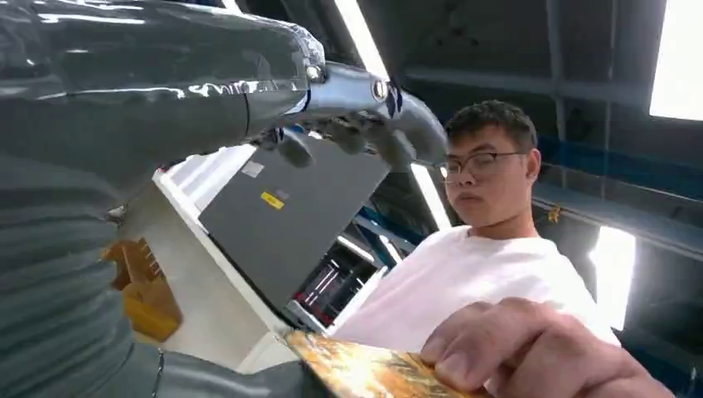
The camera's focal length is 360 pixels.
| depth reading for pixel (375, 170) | 50 cm |
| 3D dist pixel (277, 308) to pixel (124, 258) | 44 cm |
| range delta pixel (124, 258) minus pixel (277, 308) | 25 cm |
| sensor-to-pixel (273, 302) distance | 49 cm |
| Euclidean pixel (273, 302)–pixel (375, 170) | 23 cm |
